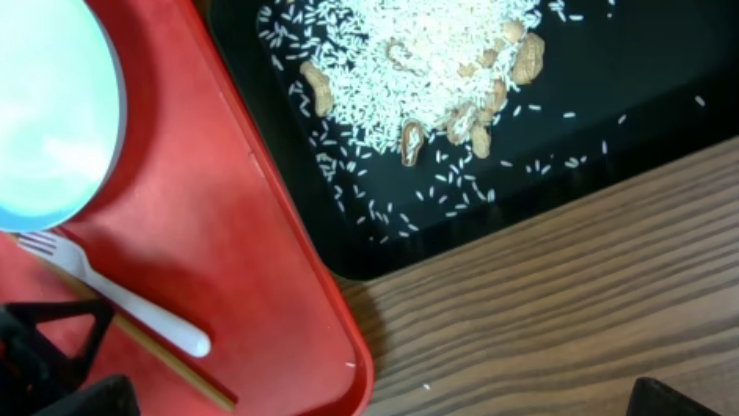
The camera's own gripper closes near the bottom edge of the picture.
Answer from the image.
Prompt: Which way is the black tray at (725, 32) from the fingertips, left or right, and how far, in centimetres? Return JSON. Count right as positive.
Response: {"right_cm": 17.7}

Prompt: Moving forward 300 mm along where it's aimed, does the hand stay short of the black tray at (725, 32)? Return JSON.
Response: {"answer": false}

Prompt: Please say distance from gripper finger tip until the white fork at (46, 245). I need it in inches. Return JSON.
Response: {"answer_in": 14.4}

